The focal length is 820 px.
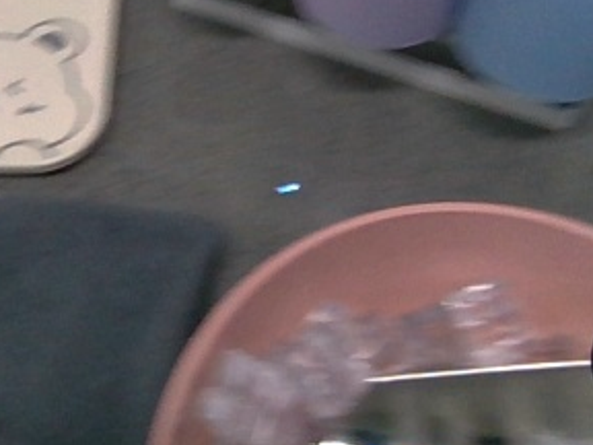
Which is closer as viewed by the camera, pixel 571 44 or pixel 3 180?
pixel 571 44

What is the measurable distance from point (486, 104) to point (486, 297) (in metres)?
0.171

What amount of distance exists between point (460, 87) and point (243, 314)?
8.88 inches

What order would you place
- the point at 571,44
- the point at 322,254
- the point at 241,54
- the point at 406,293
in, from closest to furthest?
the point at 322,254, the point at 406,293, the point at 571,44, the point at 241,54

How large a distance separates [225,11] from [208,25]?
0.54 inches

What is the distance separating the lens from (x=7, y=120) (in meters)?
0.406

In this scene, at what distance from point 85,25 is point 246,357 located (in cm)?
26.0

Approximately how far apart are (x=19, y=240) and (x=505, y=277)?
19.8 centimetres

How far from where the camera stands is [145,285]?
344mm

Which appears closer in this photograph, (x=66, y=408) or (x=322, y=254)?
(x=322, y=254)

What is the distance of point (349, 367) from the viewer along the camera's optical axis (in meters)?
0.277

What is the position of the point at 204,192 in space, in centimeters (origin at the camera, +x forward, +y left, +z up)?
(39.9, 4.5, 1.5)

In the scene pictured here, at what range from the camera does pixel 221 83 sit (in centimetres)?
44.0

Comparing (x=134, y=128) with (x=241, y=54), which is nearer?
(x=134, y=128)

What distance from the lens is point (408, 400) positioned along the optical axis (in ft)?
0.873

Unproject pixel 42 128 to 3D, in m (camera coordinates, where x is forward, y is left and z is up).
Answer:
(0.405, 0.130, 0.047)

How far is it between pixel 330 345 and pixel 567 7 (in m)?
0.166

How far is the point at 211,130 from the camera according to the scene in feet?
1.380

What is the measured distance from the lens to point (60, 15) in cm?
45.4

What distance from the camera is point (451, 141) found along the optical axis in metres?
0.431

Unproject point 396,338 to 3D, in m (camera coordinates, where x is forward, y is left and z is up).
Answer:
(0.294, -0.033, -0.039)

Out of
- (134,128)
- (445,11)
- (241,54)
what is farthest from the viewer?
(241,54)

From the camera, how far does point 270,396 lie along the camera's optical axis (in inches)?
10.50
